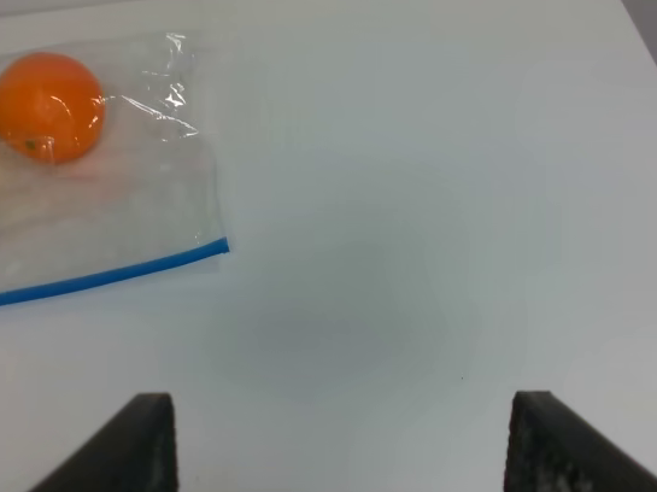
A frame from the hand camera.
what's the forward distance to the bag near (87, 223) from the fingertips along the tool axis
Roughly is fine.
0.37 meters.

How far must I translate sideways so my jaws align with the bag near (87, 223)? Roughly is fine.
Left by 0.14 meters.

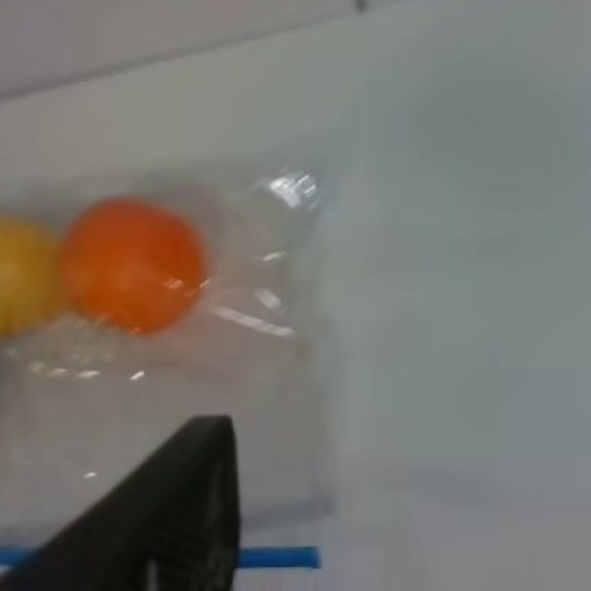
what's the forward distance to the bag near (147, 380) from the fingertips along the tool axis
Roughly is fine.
0.31 meters.

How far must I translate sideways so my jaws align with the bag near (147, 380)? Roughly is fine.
Left by 0.14 meters.

